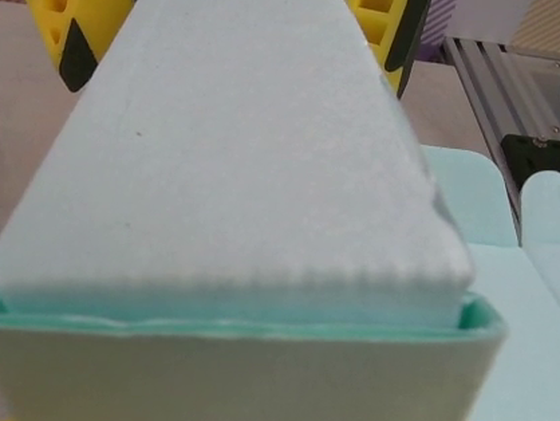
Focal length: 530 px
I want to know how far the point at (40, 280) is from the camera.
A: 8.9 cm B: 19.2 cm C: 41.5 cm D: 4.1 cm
D
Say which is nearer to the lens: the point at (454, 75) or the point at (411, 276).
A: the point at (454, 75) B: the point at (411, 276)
B
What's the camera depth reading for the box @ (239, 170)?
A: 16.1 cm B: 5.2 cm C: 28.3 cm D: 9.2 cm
B
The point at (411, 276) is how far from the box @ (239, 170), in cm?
2.0 cm
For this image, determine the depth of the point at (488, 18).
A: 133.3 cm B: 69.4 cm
B
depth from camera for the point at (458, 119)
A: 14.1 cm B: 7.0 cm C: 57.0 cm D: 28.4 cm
C
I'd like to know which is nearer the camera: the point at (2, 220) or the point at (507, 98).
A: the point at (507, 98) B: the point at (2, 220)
B
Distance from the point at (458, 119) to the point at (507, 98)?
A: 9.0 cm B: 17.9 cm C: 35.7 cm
A
